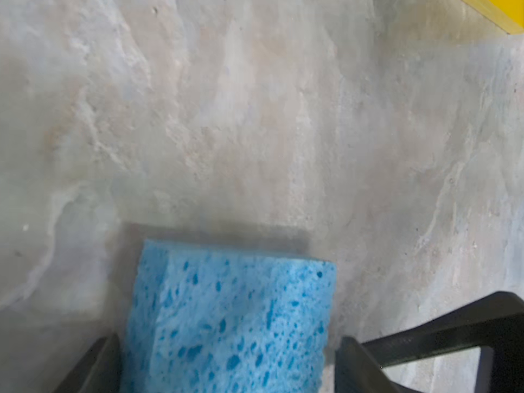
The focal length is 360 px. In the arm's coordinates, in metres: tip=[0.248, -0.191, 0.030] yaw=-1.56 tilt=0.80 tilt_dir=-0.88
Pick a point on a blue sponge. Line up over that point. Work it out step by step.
Blue sponge: at (229, 314)
Going straight down, the gripper lands at: (208, 349)
Error right in the image ≈ 0.008 m
Error up in the image ≈ 0.006 m
Image right, in the arm's axes = (cos(yaw), sin(yaw)) = (cos(-1.56), sin(-1.56)) = (0.011, -1.000)
Image up, in the arm's axes = (-sin(yaw), cos(yaw)) = (1.000, 0.011)
Move = error right × image right + error up × image up = 0.008 × (0.011, -1.000) + 0.006 × (1.000, 0.011) = (0.006, -0.008) m
Goal = tip + move = (0.248, -0.191) + (0.006, -0.008) = (0.254, -0.199) m
Length of the move = √(0.006² + (-0.008)²) = 0.010 m
Lined up to begin with (within 0.02 m)? 0.010 < 0.02, so yes
